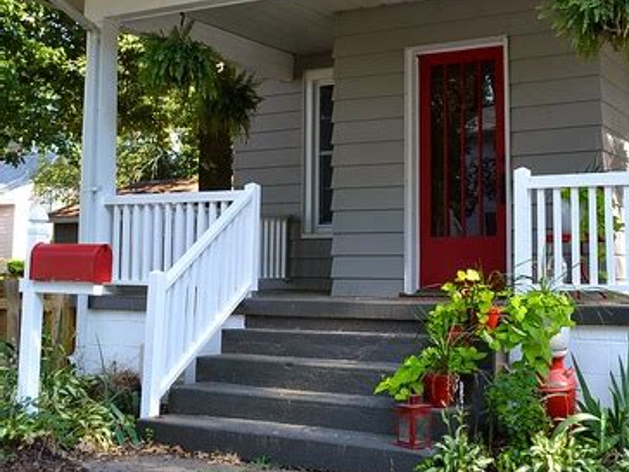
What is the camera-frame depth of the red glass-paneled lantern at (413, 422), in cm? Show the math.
Edges: (414, 399), (414, 450)
Actual size across the line of sight: about 29.4 cm
Apparent size = 450 - 399 = 51 px
Focal length: about 930 px
Distance from the camera = focal length * actual size / apparent size = 930 * 29.4 / 51 = 536.1 cm
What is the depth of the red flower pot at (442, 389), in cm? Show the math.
Edges: (440, 373), (440, 408)
Actual size across the line of sight: about 20.8 cm
Apparent size = 408 - 373 = 35 px
Distance from the camera = focal length * actual size / apparent size = 930 * 20.8 / 35 = 552.7 cm
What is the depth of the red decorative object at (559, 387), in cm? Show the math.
Edges: (559, 353), (559, 421)
Actual size across the line of sight: about 37.1 cm
Apparent size = 421 - 353 = 68 px
Distance from the camera = focal length * actual size / apparent size = 930 * 37.1 / 68 = 507.4 cm
